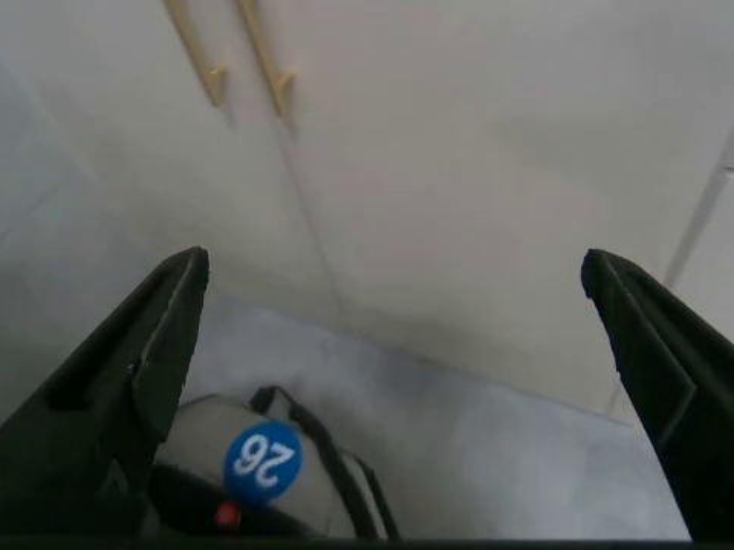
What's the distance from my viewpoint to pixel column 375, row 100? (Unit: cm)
It's 37.4cm away.
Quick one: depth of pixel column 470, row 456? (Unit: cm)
Close to 80.7cm.
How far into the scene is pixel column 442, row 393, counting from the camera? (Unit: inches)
Looks like 34.6in.
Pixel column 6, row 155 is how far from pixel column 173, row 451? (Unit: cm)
About 45.8cm.
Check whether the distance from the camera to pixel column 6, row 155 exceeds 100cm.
No
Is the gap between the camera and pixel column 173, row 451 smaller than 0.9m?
Yes
